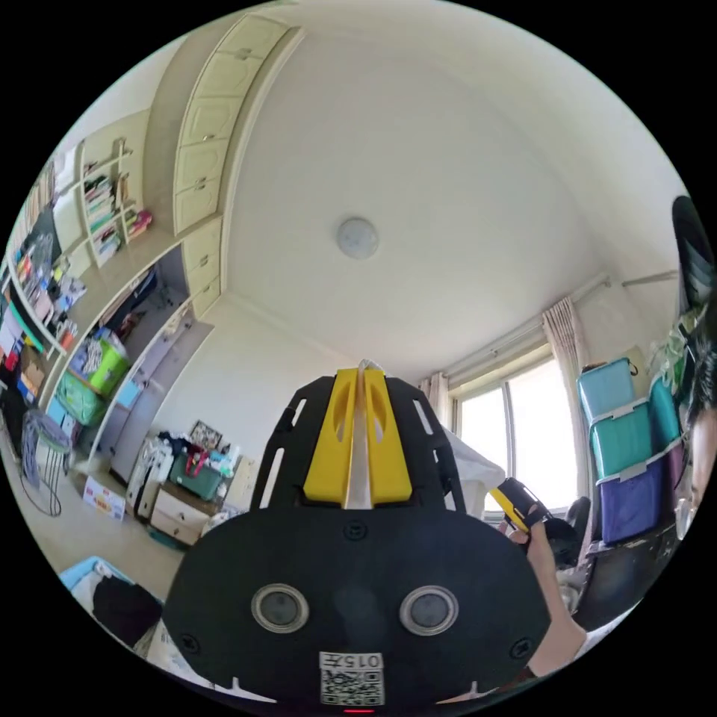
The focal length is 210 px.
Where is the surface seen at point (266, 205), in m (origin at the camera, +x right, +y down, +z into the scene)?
(-1.091, -1.846, 1.871)

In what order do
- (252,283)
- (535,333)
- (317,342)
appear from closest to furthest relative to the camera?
1. (535,333)
2. (252,283)
3. (317,342)

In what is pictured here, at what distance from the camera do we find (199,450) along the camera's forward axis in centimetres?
178.0

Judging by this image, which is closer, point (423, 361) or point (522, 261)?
point (522, 261)

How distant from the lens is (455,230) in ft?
5.551

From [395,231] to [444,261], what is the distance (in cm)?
61.0

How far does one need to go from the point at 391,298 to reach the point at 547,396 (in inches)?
89.39

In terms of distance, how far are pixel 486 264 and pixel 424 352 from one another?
62.89 inches

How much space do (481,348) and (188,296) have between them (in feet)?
13.813

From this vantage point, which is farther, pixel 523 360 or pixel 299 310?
pixel 299 310

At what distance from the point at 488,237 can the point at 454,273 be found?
1.833ft

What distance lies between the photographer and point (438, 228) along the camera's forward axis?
1.734 meters

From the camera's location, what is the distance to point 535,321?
82.67 inches

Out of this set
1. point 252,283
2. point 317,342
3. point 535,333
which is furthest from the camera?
point 317,342

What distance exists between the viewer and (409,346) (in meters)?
3.138

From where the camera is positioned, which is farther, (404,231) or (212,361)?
(212,361)

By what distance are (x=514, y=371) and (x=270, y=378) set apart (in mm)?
3485

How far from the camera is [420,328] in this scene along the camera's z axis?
110.29 inches

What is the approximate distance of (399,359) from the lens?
3417 millimetres

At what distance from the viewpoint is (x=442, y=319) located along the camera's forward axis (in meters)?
2.584

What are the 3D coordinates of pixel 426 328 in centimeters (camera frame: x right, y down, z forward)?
(91.8, -49.7, 278.5)

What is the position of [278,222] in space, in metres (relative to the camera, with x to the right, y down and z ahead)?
(-0.956, -1.667, 2.024)

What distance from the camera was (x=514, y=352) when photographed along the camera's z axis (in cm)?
236.3
